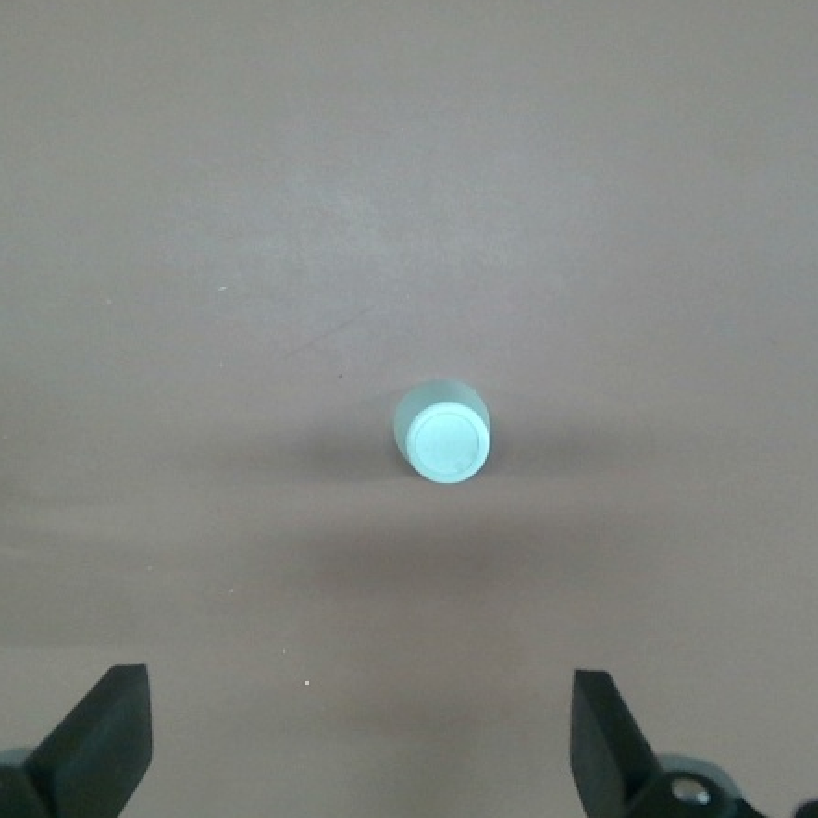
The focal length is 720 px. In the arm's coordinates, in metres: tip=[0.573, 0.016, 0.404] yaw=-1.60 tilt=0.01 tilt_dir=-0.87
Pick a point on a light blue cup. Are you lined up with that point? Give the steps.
Light blue cup: at (441, 419)
Going straight down, the gripper lands at: (393, 445)
Offset right in the picture ≈ 0.033 m
Offset up in the picture ≈ 0.030 m
Picture right, in the arm's axes = (cos(yaw), sin(yaw)) = (cos(-1.60), sin(-1.60)) = (-0.029, -1.000)
Picture up, in the arm's axes = (-sin(yaw), cos(yaw)) = (1.000, -0.029)
Move = offset right × picture right + offset up × picture up = 0.033 × (-0.029, -1.000) + 0.030 × (1.000, -0.029) = (0.029, -0.034) m
Goal = tip + move = (0.573, 0.016) + (0.029, -0.034) = (0.602, -0.018) m
Length of the move = √(0.029² + (-0.034)²) = 0.045 m
Lined up (within 0.02 m)? 0.045 ≥ 0.02, so no
